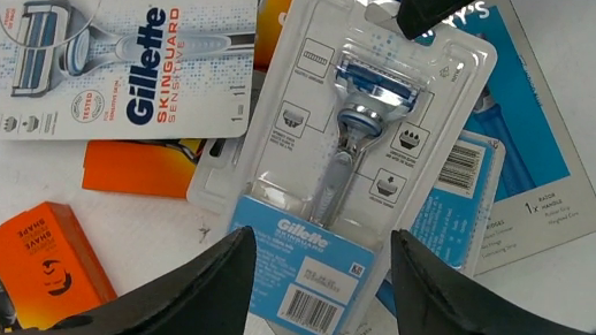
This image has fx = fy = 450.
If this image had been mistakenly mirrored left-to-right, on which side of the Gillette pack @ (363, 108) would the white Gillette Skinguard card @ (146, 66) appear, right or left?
right

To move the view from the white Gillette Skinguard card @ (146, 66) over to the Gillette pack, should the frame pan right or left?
right

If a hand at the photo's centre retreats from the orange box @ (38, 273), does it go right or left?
right

